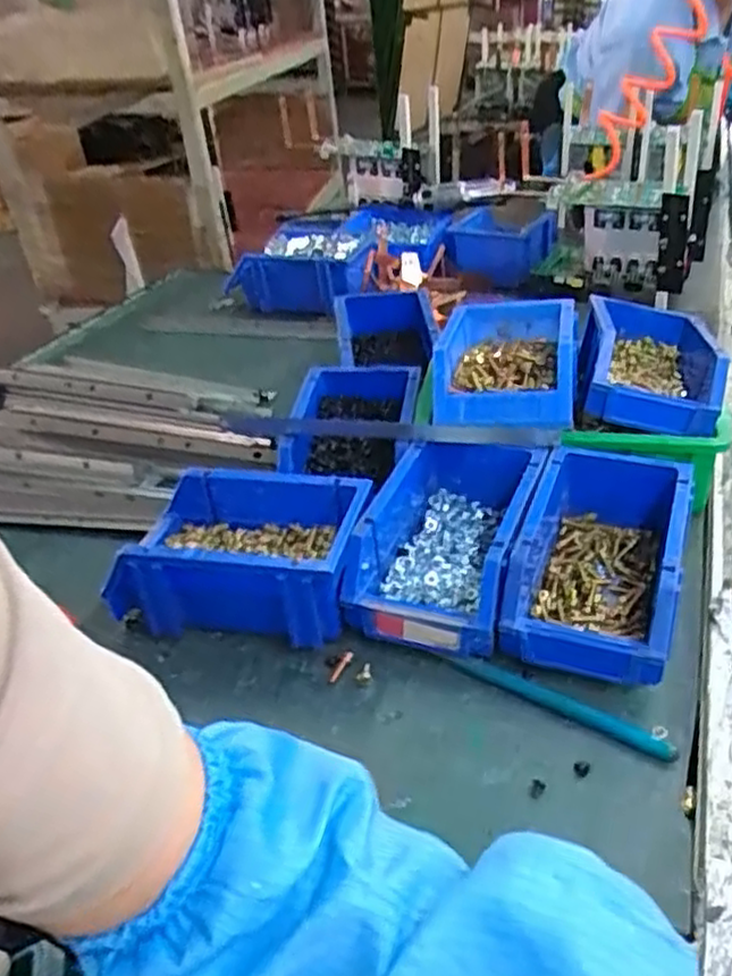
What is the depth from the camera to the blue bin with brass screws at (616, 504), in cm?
50.4
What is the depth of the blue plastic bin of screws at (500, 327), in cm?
62.3
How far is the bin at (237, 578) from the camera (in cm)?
51.7
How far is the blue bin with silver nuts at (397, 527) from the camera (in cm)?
52.7
